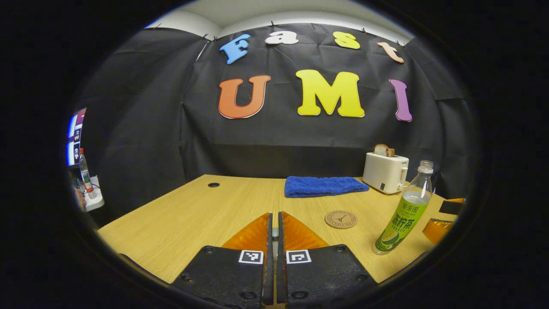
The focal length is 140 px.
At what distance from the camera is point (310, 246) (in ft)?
0.249

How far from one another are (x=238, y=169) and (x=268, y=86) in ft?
1.744

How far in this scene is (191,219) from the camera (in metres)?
0.274

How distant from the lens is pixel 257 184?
579mm

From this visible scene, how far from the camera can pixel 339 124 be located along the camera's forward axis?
1.874 feet

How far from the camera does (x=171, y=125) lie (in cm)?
64.3

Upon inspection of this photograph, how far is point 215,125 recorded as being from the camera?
69.4cm

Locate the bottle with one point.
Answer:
(405, 214)

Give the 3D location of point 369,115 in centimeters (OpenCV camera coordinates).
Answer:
(46.9, -23.3, 52.6)

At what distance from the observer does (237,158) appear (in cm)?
68.5

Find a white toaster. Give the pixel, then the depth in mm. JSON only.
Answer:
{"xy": [385, 173], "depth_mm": 383}

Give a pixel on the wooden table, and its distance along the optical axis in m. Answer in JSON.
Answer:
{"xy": [193, 214], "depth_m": 0.299}

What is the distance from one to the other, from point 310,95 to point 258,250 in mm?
691

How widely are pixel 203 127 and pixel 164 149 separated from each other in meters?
0.287

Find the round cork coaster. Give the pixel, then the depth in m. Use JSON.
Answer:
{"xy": [341, 219], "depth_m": 0.286}

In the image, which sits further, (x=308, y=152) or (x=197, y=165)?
(x=197, y=165)

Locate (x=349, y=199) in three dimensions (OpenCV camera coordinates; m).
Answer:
(0.256, 0.165, 0.399)

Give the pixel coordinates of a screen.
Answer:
(72, 137)

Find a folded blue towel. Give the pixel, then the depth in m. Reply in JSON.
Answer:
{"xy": [323, 187], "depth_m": 0.464}

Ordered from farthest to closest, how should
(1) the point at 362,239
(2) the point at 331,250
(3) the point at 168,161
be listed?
(3) the point at 168,161
(1) the point at 362,239
(2) the point at 331,250

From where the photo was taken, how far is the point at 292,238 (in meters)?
0.090

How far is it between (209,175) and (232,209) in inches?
16.22

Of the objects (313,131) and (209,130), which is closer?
(313,131)
